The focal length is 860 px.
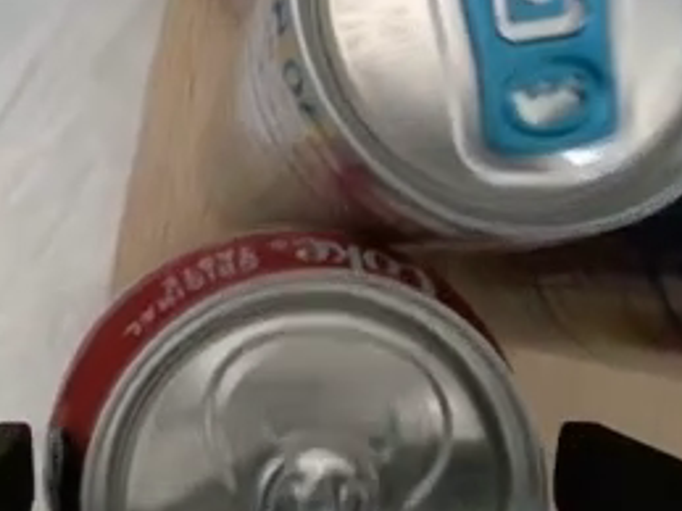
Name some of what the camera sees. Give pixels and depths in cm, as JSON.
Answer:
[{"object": "upright red can", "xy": [293, 496], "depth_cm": 9.6}]

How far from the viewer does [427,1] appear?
9.0cm

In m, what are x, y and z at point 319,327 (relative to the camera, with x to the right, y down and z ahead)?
(-0.003, 0.008, 0.097)

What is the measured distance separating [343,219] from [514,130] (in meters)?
0.026

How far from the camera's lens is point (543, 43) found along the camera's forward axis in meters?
0.092

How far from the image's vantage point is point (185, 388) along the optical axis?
9.4 centimetres

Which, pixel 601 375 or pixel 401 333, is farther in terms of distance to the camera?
pixel 601 375

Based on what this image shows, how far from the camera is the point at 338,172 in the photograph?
3.83 inches

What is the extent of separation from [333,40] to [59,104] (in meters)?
0.286

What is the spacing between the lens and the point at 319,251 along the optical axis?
103 mm

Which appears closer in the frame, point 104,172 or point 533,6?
point 533,6

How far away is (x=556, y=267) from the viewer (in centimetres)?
14.6

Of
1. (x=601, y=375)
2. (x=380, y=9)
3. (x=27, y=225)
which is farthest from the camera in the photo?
(x=27, y=225)

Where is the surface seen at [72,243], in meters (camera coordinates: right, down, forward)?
(-0.113, -0.005, 0.347)

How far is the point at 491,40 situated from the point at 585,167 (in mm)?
16

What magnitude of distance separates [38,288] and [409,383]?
0.914ft

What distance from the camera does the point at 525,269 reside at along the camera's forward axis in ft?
0.514

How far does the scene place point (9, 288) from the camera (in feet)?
1.117
